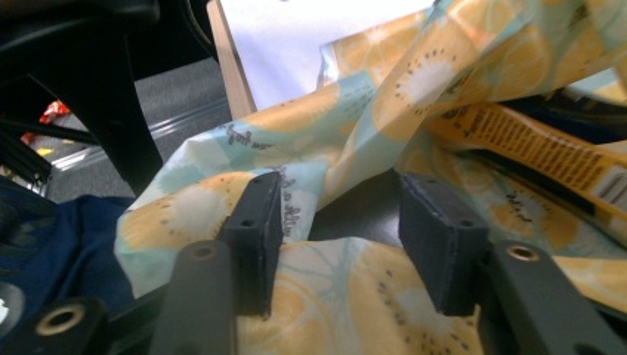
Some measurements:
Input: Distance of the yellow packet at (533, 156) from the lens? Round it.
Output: The depth is 6 inches.
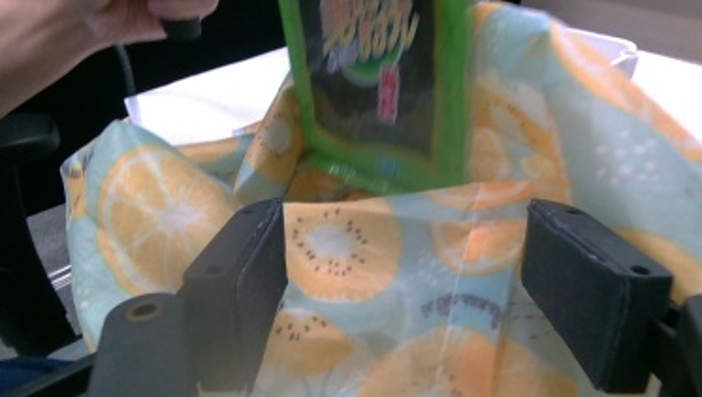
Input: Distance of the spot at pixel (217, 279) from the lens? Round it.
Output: The depth is 3 inches.
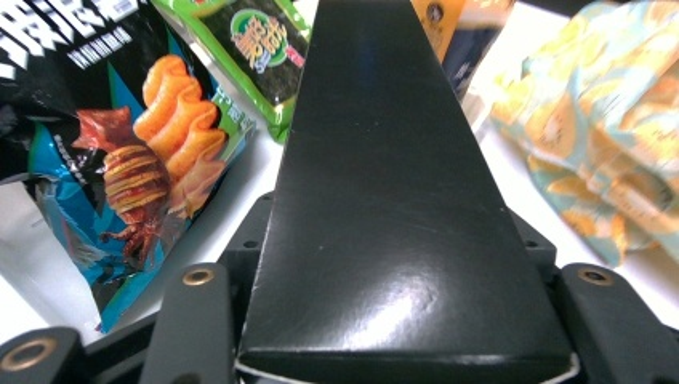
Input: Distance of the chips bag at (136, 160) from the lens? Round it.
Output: The depth is 6 inches.
